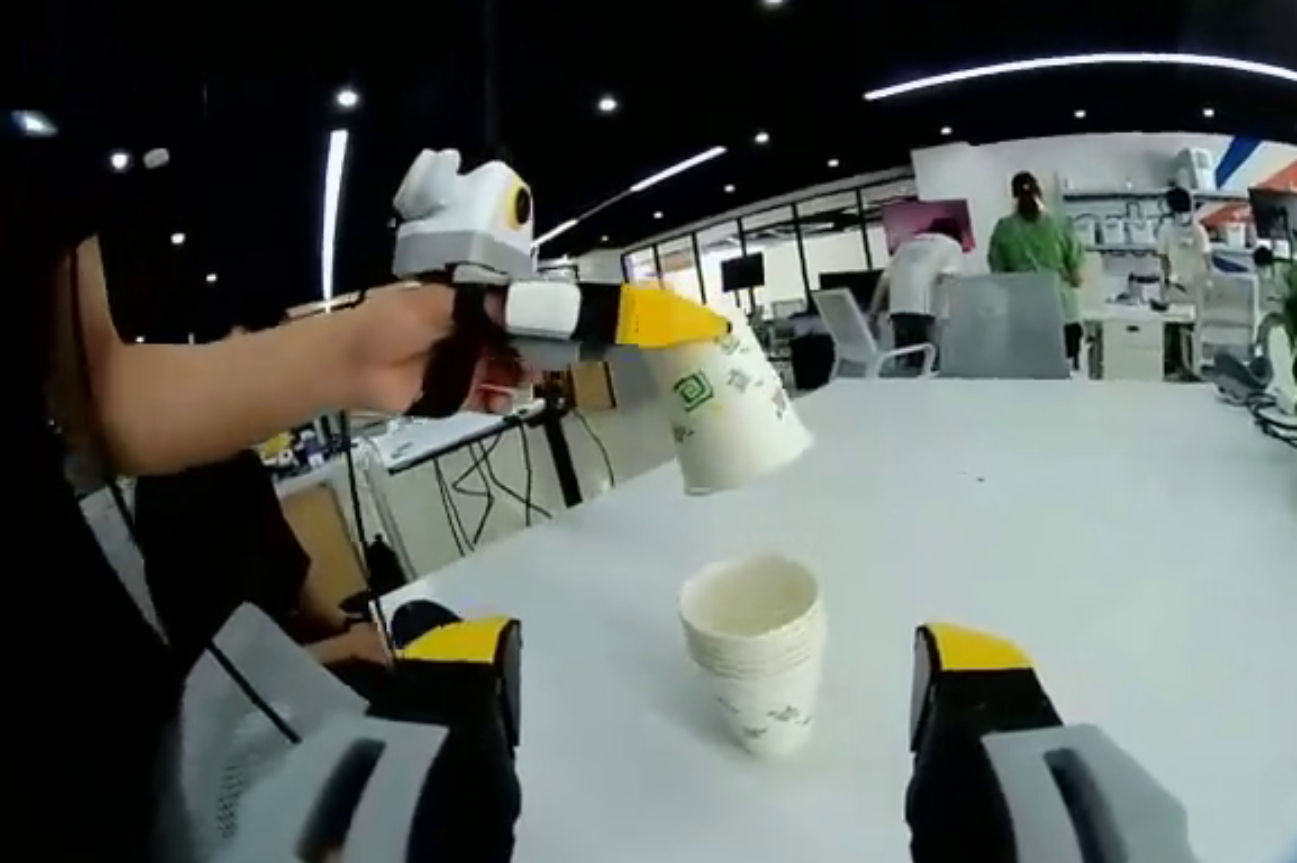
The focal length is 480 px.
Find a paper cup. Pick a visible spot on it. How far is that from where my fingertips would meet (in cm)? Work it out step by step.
Where the fingertips would meet: at (751, 594), depth ≈ 12.8 cm
Paper cup: at (738, 430), depth ≈ 21.5 cm
Forward = object depth − fingertip depth = 21.5 − 12.8 = 8.7 cm
Right of the fingertips ≈ 0.1 cm
Down from the fingertips ≈ -4.2 cm
Total distance = √(forward² + right² + down²) = √(8.7² + 0.1² + (-4.2)²) = 9.7 cm
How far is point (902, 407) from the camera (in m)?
0.914
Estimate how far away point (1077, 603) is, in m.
0.267
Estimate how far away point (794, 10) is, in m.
2.224
